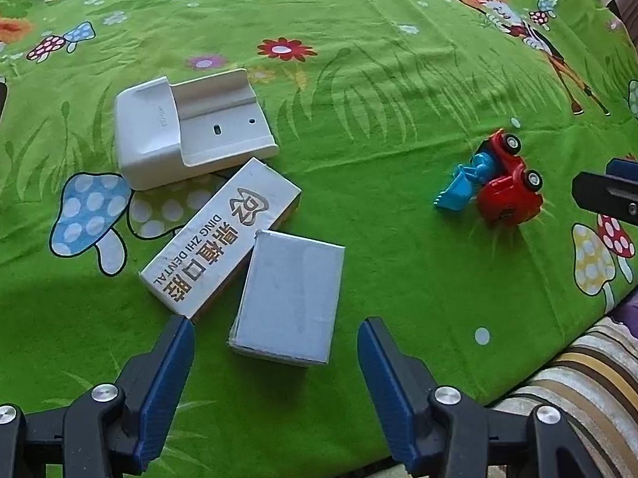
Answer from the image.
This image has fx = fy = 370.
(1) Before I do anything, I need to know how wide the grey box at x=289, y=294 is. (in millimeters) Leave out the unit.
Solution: 34
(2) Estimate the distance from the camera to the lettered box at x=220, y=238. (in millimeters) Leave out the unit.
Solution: 157
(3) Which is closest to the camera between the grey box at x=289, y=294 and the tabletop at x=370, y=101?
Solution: grey box
